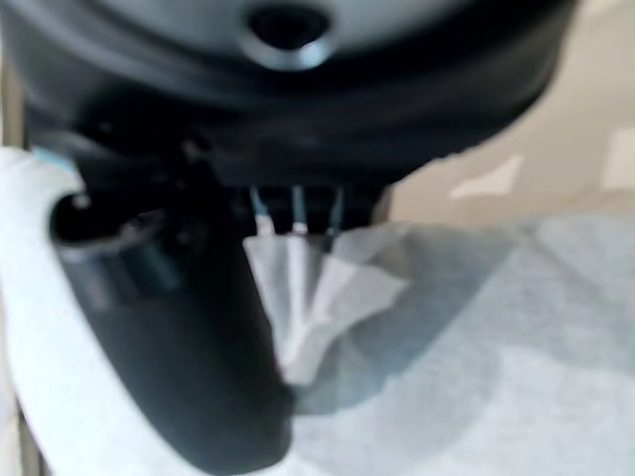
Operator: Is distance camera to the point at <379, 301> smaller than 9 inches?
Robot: Yep
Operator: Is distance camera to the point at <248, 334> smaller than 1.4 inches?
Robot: Nope
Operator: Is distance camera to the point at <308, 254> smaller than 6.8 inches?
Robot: Yep
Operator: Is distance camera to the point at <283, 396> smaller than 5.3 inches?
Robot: Yep
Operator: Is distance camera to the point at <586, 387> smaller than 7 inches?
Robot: Yep
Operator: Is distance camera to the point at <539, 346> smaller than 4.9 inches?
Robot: Yep
